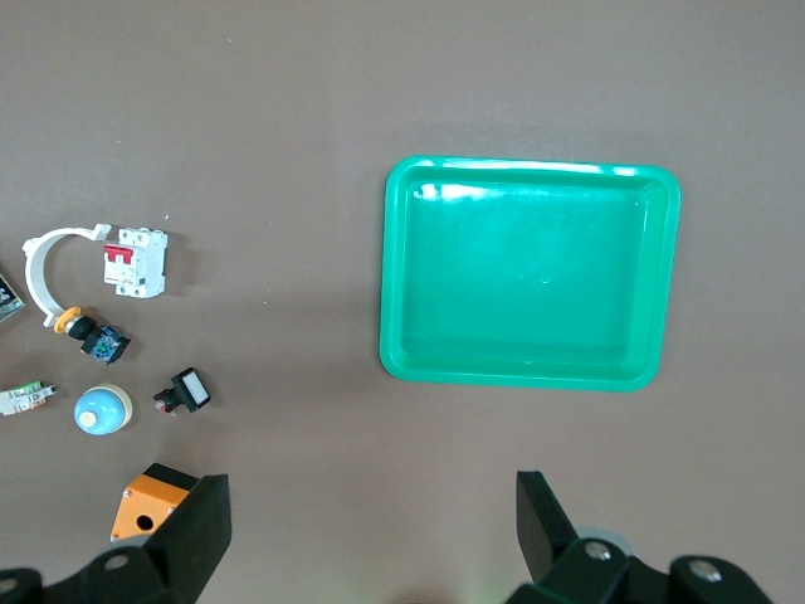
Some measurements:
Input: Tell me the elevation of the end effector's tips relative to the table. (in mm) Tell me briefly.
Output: I'd estimate 440 millimetres.
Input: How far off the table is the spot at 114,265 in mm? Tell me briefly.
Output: It's 66 millimetres up.
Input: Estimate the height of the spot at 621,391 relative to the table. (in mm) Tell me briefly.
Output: Its height is 24 millimetres.
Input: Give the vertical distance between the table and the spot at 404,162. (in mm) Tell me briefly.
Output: It's 24 millimetres up.
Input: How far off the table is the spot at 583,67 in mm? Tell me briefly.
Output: Its height is 0 millimetres.
